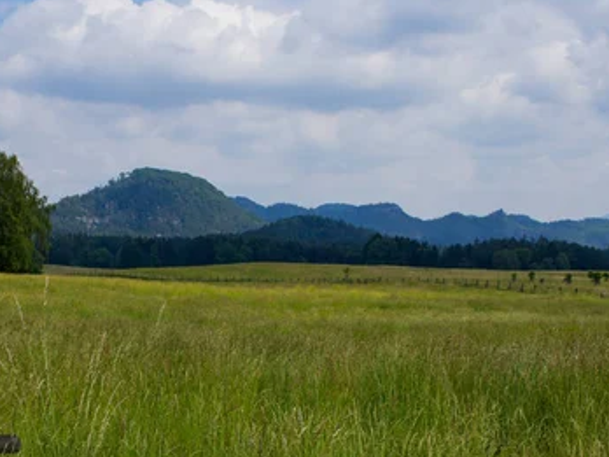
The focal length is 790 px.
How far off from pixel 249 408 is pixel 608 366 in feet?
15.3

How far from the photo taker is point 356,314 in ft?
118

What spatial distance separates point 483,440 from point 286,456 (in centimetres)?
155

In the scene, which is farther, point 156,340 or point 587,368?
point 156,340

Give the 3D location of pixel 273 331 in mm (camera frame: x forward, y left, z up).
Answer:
(18296, 714, -2399)

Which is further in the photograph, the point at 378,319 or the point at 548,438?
the point at 378,319

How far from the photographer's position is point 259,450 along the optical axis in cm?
576

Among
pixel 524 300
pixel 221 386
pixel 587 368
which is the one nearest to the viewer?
pixel 221 386

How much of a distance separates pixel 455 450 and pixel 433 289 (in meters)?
65.3

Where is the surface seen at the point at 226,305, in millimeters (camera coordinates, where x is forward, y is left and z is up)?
(36523, 3618, -3581)

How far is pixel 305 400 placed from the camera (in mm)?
8431

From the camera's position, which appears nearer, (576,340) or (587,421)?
(587,421)

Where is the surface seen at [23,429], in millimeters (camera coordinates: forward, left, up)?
(6145, 2245, -1610)

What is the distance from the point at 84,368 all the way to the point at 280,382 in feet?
7.39

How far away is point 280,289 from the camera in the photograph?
2207 inches

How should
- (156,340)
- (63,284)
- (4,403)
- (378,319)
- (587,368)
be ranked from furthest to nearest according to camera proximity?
(63,284) → (378,319) → (156,340) → (587,368) → (4,403)

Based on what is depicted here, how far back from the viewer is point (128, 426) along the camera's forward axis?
6400 mm

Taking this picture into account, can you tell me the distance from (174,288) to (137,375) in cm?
4063

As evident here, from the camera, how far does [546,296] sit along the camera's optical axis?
64.4 meters

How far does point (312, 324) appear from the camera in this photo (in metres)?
24.5

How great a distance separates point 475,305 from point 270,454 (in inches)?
1784

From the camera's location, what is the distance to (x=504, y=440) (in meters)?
7.05

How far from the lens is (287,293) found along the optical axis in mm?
51662
